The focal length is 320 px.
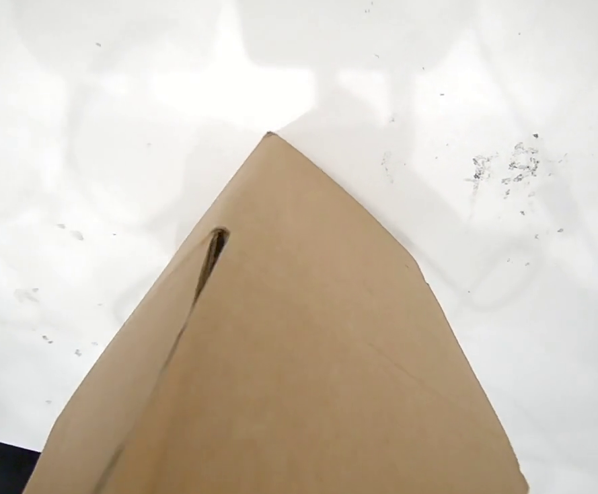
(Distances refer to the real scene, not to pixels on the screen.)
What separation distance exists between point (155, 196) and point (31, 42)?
0.08 meters

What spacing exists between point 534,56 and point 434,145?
0.145 ft

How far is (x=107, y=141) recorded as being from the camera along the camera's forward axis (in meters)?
0.13

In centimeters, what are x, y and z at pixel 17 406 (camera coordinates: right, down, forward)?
(-22.7, 12.9, 25.4)

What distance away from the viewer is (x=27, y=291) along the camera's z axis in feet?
0.59

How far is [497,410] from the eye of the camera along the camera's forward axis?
0.20 meters

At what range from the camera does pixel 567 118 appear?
116 millimetres

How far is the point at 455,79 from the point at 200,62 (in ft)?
0.31

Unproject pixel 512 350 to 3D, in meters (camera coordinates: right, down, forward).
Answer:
(0.110, 0.054, 0.178)

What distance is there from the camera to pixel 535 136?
120 millimetres

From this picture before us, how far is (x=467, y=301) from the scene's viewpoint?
0.16 metres

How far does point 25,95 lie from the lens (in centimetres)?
12.2

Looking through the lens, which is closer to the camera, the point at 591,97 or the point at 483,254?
the point at 591,97

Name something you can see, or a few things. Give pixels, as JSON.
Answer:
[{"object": "carton", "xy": [299, 392]}]

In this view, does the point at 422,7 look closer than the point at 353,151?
Yes

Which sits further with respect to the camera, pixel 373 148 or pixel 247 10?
pixel 373 148

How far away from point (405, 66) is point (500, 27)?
0.03 meters

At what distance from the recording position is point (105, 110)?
124 millimetres
